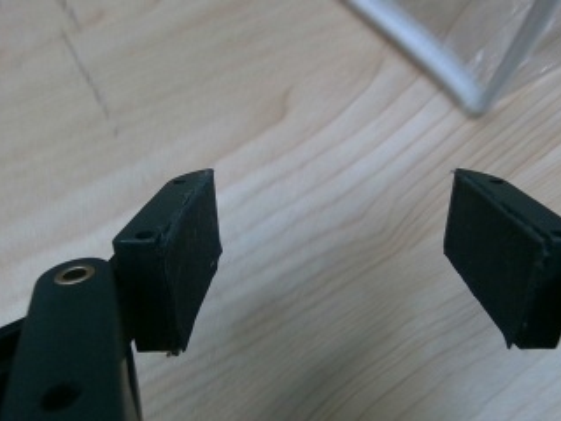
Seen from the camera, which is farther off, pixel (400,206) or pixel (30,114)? pixel (30,114)
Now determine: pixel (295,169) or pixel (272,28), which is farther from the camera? pixel (272,28)
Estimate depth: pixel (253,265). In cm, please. 13.5cm
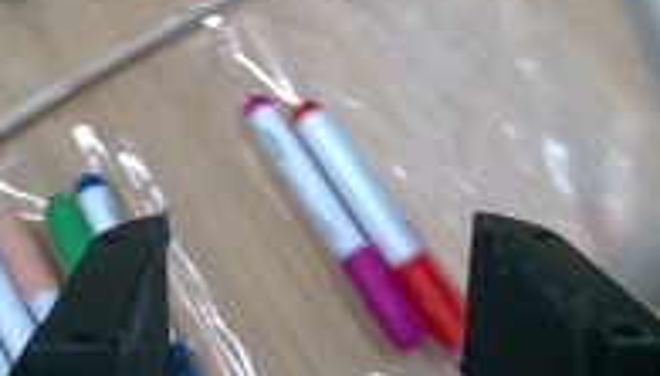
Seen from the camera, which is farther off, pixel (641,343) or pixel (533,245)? pixel (533,245)
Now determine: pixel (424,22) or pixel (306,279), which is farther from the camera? pixel (424,22)
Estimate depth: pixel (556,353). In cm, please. 8.0cm
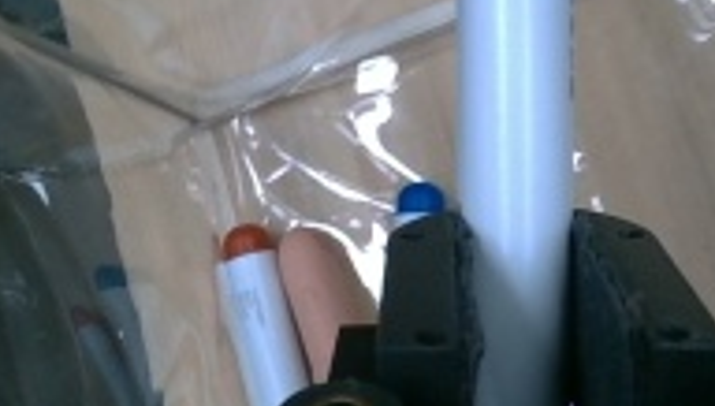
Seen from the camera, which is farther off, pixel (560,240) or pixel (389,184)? pixel (389,184)
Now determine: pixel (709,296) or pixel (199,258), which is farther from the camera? pixel (199,258)
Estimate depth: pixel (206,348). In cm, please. 25.1cm
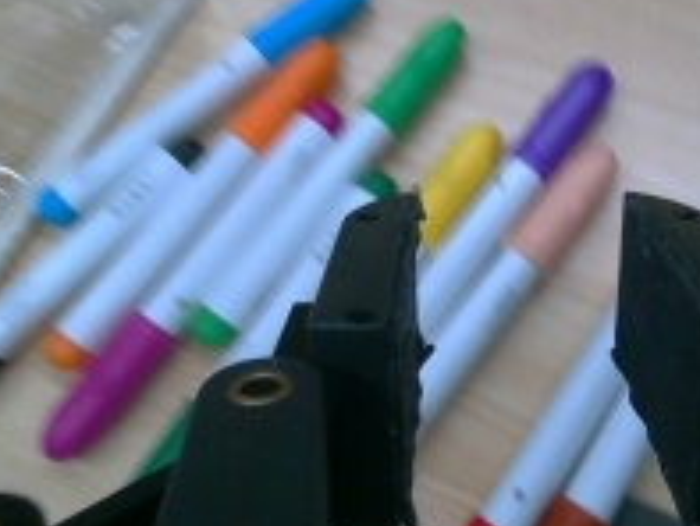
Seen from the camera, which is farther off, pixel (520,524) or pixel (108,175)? pixel (108,175)
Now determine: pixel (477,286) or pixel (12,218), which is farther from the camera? pixel (12,218)
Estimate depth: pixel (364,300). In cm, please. 7.9cm
